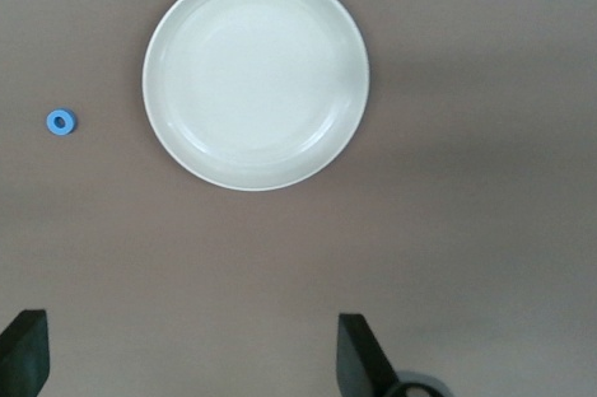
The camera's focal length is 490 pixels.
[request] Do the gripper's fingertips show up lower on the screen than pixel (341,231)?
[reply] Yes.
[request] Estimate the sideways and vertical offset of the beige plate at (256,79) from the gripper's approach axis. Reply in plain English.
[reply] To line the gripper up with the beige plate at (256,79) in its own frame, it should move 38 mm to the right and 85 mm up.
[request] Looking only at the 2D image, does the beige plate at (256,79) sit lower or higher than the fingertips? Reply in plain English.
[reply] In the 2D image, the beige plate at (256,79) appears higher than the fingertips.
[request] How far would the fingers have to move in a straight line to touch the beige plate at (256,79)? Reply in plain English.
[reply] The beige plate at (256,79) is located 312 mm from the end effector's fingertips.
